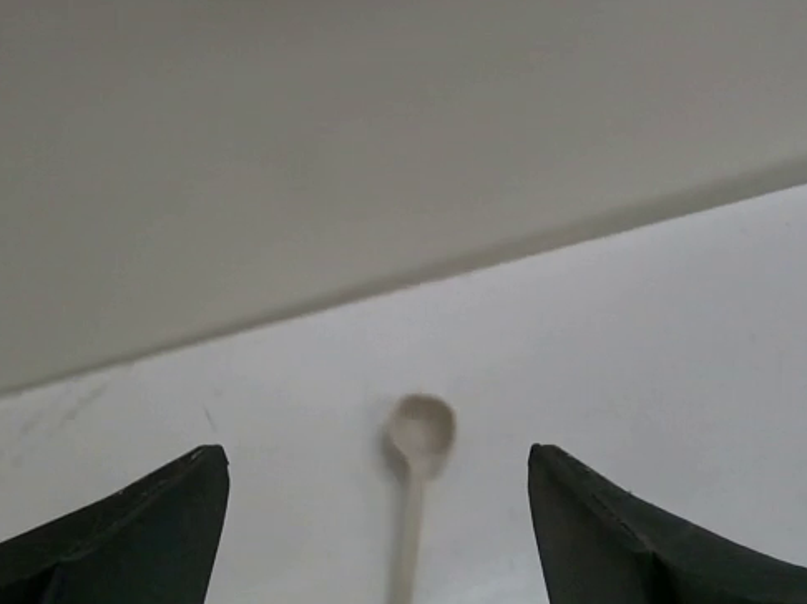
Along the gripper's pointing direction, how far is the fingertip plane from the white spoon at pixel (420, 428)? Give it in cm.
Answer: 17.9 centimetres more.
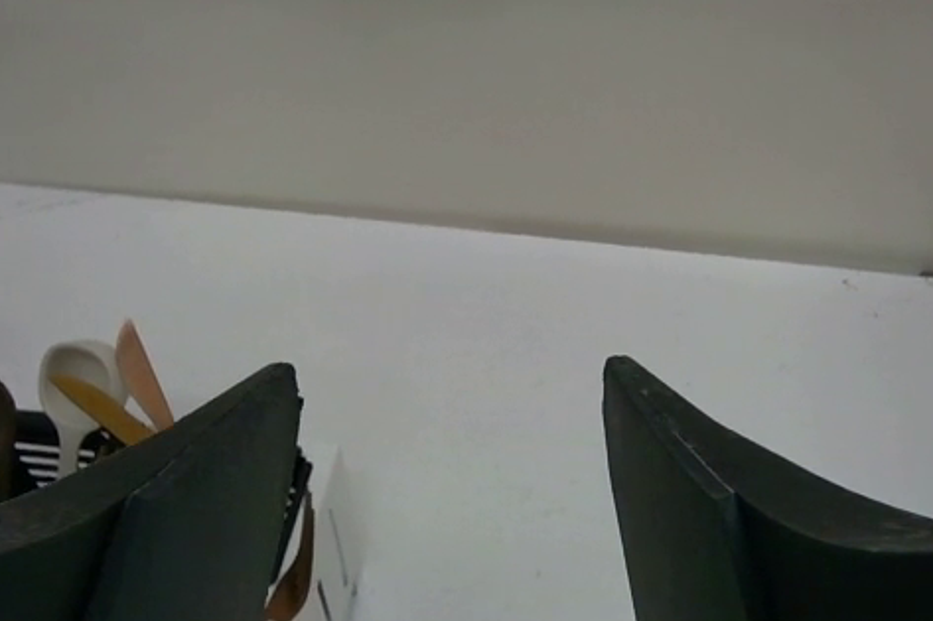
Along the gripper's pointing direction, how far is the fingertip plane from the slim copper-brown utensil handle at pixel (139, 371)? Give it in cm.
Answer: 13.8 centimetres more.
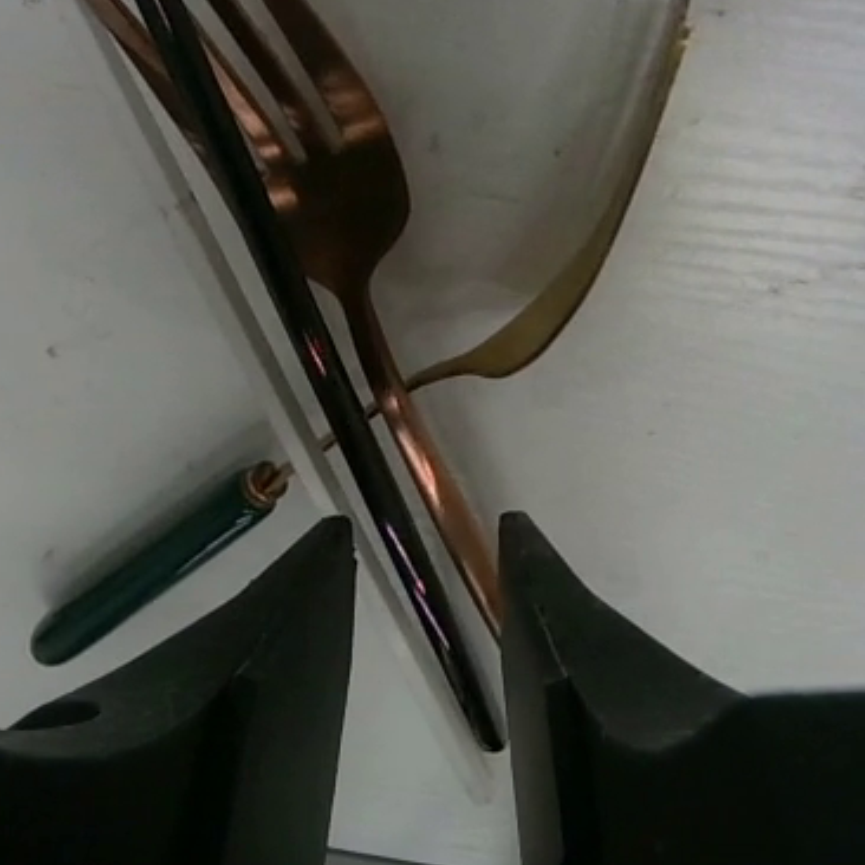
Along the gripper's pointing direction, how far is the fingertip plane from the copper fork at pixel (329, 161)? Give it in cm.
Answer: 3.4 centimetres more.
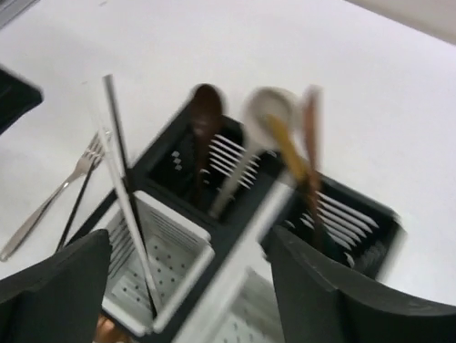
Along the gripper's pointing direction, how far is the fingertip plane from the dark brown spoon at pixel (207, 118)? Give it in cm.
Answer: 15.4 centimetres more.
